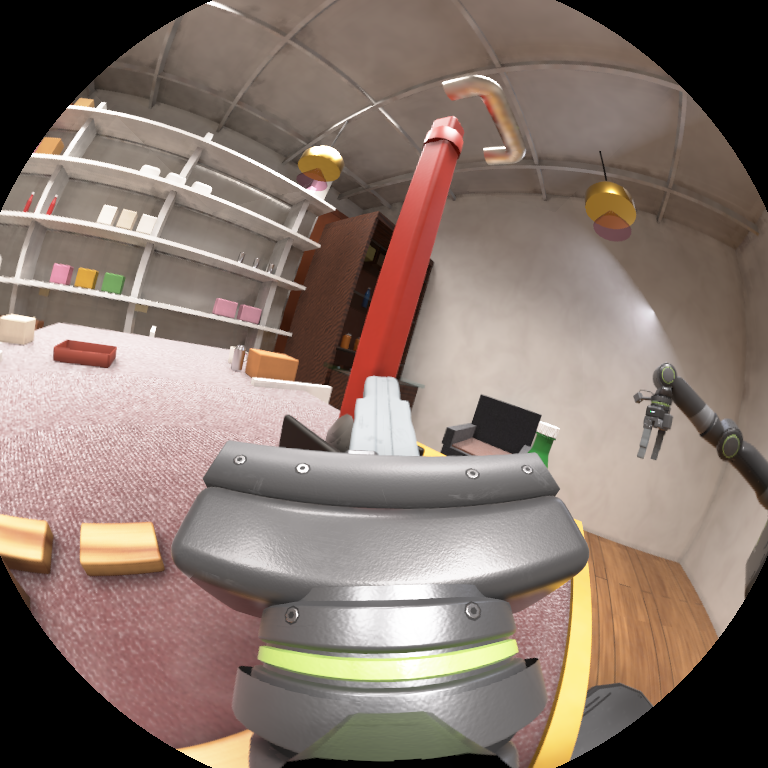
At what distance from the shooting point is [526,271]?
7.476 feet

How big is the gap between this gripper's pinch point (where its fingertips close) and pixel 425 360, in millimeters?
2878

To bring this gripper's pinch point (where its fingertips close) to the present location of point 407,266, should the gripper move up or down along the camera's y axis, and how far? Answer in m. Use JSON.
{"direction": "up", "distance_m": 0.084}

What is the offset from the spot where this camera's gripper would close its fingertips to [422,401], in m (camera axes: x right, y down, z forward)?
(0.456, 0.202, 2.799)

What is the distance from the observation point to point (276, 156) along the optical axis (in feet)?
7.980

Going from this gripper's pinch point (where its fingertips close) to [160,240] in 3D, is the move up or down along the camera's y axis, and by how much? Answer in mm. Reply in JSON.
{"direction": "up", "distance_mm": 1180}

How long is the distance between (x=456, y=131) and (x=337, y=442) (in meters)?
0.290

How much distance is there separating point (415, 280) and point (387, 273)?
0.020 metres

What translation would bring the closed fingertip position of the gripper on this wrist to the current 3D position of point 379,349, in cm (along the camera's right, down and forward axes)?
(-0.1, -2.7, 0.2)

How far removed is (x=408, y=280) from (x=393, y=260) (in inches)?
0.79

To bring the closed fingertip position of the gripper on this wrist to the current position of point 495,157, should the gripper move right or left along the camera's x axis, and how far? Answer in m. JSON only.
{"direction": "right", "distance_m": 0.116}

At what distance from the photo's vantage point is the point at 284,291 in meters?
2.700

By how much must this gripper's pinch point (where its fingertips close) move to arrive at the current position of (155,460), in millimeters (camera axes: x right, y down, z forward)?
(-391, 127, 132)

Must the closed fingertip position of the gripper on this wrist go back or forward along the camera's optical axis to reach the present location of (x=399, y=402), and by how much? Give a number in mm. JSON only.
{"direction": "back", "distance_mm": 33}

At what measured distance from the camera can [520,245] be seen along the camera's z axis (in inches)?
91.01

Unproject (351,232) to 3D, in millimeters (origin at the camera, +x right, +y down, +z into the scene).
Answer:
(-333, -1550, 2263)

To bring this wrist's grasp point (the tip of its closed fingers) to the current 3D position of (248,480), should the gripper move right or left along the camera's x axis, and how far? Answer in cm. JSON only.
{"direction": "left", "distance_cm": 3.6}

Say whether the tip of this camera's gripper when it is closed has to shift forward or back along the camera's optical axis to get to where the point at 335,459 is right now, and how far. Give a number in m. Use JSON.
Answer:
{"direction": "back", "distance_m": 0.091}

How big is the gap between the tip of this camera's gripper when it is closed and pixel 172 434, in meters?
0.508

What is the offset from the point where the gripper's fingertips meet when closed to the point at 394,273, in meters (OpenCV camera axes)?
(0.009, -0.080, 0.000)
